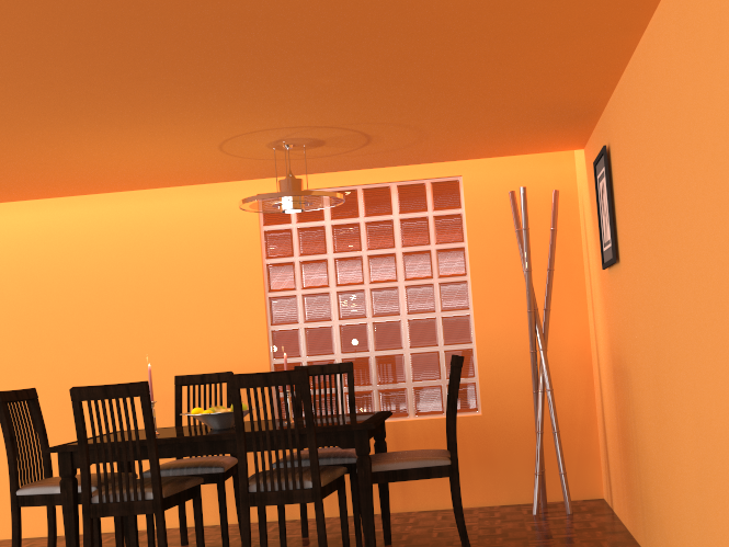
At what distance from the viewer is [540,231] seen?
4987 millimetres

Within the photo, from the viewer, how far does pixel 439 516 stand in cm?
475

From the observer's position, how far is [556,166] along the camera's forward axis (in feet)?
16.4

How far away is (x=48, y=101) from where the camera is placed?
3.17 metres

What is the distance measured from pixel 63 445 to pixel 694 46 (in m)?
2.73

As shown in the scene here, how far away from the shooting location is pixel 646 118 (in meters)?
2.92

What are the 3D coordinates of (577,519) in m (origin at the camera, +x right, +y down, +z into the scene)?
(0.97, 1.13, 4.37)

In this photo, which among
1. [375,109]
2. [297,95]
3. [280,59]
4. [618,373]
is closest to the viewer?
[280,59]

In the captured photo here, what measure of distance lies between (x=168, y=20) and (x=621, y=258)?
76.6 inches

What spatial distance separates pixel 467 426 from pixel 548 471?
1.55ft

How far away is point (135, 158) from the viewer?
4100mm

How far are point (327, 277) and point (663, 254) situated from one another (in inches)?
101

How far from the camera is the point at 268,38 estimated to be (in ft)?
8.86

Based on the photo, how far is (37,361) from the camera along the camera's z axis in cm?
527

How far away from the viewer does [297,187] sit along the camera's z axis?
3999 millimetres

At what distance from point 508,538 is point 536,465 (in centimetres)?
61

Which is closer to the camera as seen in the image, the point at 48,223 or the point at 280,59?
the point at 280,59

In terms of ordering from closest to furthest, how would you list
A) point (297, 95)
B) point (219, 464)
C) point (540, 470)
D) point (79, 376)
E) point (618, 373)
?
1. point (297, 95)
2. point (618, 373)
3. point (219, 464)
4. point (540, 470)
5. point (79, 376)

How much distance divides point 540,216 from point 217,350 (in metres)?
1.83

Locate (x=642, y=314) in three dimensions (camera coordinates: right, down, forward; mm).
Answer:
(943, 137, 3246)

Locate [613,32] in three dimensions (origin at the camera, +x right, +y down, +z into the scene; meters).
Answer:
(0.73, -0.70, 2.83)

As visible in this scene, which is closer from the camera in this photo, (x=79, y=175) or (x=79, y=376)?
(x=79, y=175)

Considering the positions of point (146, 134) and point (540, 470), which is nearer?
point (146, 134)
